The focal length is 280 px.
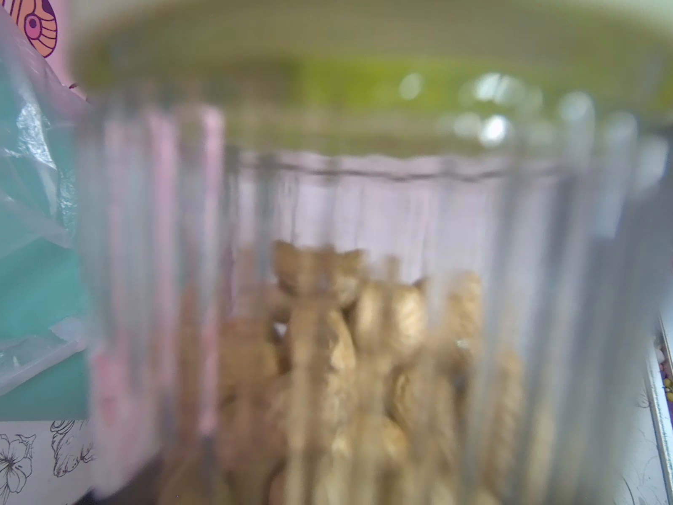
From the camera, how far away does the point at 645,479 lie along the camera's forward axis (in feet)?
0.754

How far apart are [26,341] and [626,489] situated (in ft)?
1.406

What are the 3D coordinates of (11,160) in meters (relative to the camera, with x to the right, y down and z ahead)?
(-0.159, -0.042, 0.133)

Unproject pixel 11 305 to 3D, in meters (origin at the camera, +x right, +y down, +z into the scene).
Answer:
(-0.177, 0.027, 0.150)

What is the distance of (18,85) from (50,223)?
67mm

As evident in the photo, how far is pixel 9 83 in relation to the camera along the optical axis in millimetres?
136

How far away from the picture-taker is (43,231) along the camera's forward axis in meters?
0.145

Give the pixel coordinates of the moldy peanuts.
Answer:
(355, 371)

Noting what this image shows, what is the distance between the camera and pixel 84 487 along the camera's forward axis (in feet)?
0.837

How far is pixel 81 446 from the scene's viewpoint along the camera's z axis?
272 millimetres

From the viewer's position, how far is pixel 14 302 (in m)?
0.151

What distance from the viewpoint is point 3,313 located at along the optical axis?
148 millimetres

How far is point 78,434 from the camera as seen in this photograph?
0.906 feet

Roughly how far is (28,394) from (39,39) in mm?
482
